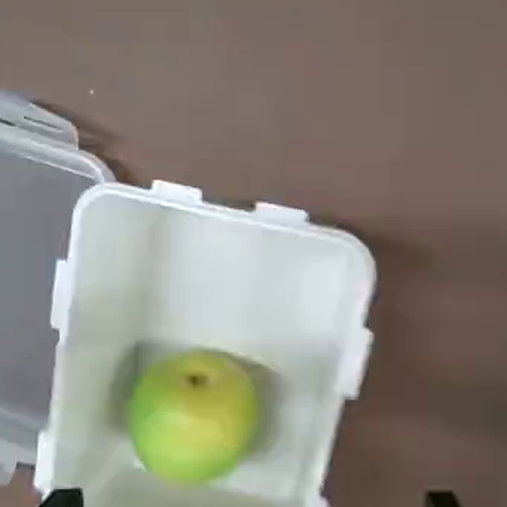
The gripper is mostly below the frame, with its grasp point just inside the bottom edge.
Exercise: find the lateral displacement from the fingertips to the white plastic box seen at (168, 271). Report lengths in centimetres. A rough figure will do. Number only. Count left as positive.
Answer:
8
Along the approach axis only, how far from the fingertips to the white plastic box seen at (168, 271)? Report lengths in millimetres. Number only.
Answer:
237
